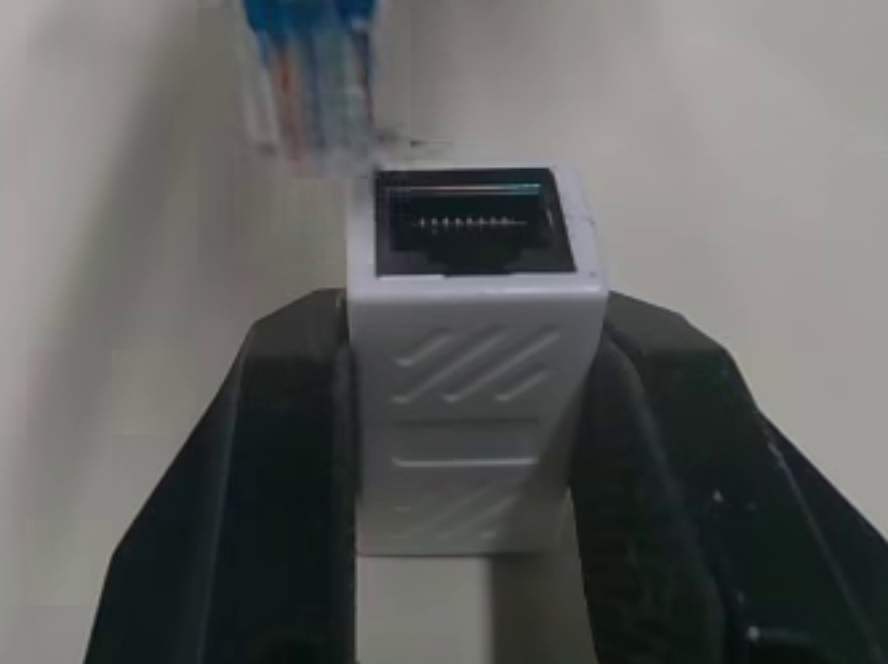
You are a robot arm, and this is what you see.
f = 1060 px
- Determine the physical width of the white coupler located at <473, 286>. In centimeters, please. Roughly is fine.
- 2 centimeters
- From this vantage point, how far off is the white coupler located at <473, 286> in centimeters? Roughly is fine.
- 8 centimeters
